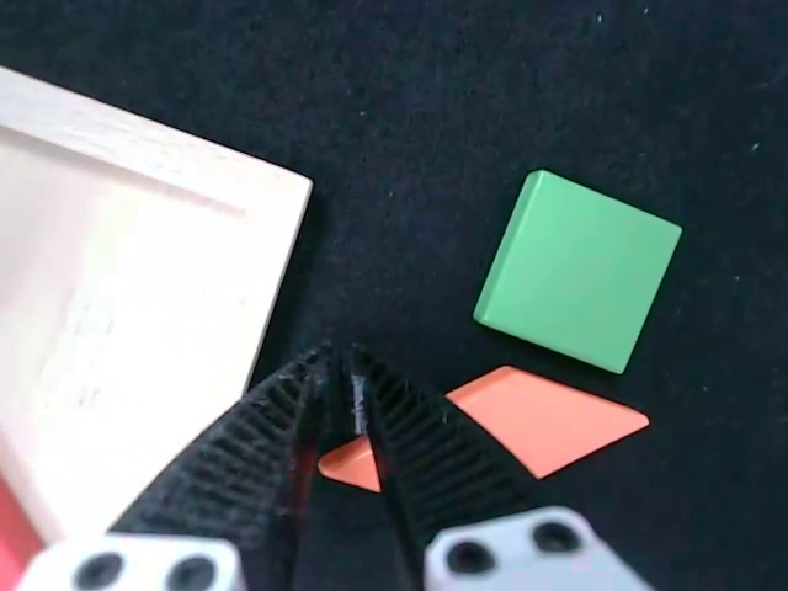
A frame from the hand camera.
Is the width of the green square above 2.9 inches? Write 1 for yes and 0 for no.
0
